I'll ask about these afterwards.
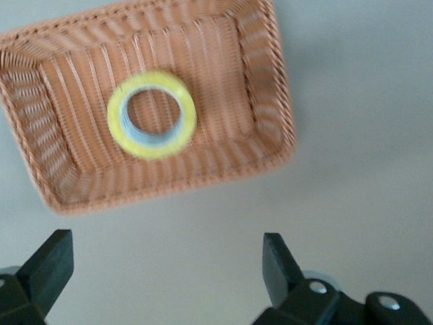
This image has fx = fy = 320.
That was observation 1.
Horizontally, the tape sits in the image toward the left.
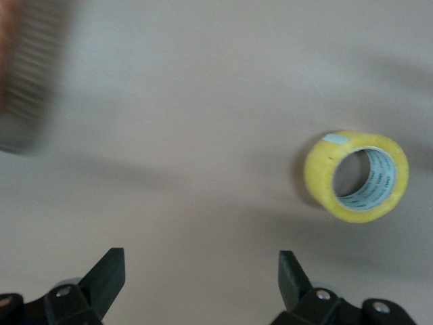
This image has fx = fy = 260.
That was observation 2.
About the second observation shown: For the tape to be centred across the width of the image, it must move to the left.
